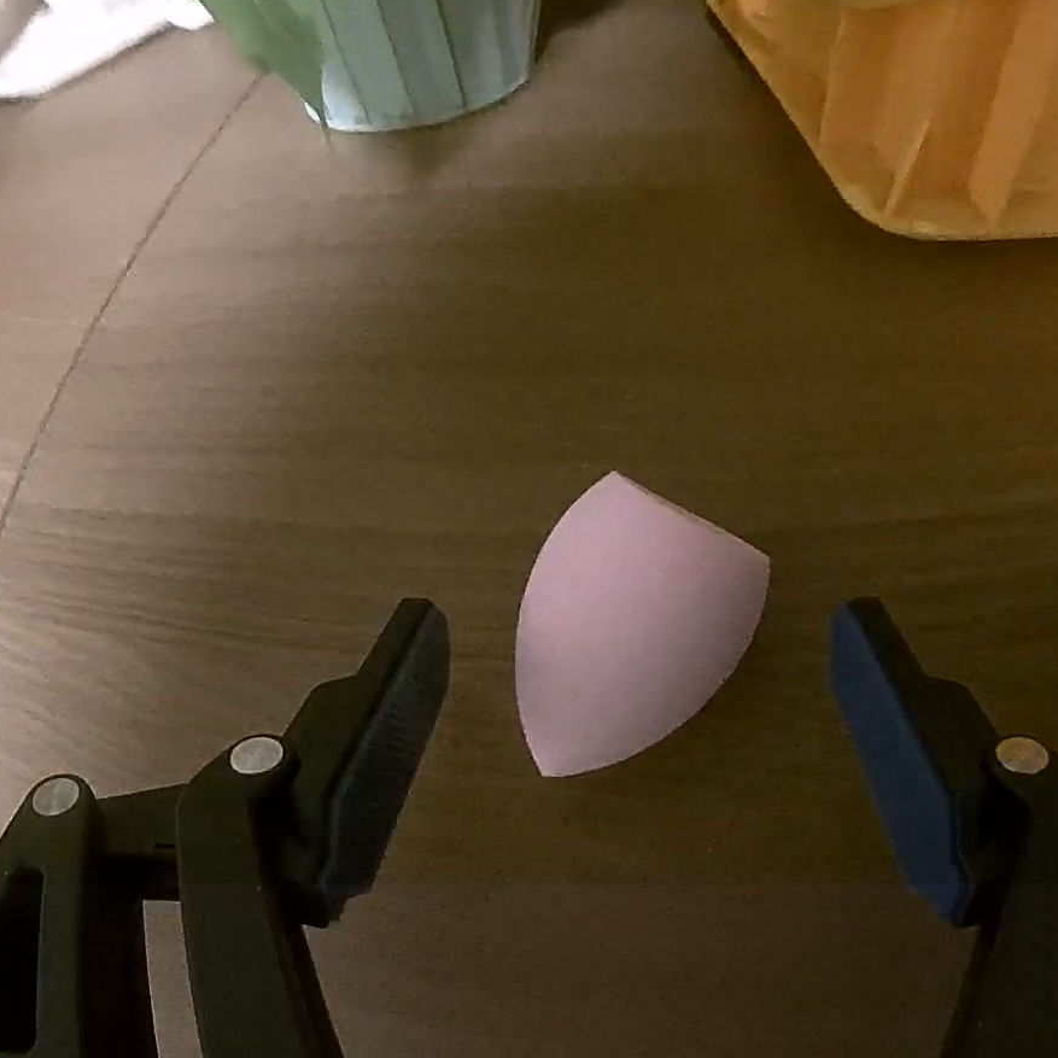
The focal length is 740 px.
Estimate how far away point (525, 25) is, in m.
0.24
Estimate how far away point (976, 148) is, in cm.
17.6
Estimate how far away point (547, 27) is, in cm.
29.7
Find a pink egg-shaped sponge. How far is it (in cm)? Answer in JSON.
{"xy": [644, 600], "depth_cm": 10.4}
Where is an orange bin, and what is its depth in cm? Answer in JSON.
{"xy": [1012, 28], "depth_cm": 14.7}
